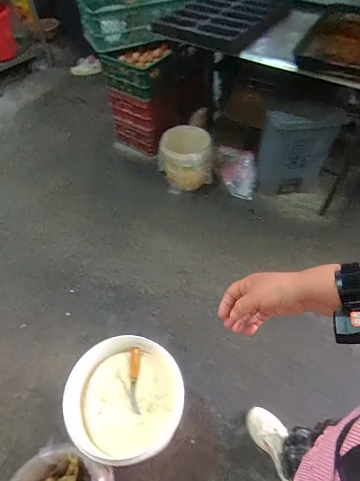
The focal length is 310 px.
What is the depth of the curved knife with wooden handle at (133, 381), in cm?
92.3
